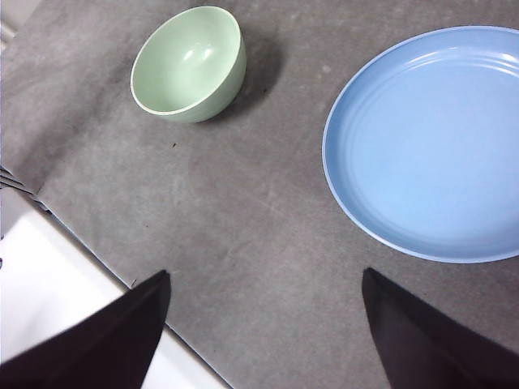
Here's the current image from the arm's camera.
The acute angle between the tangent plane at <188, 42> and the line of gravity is 30°.
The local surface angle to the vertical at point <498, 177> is 88°.
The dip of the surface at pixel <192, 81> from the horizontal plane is 12°.
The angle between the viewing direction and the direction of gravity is 31°.
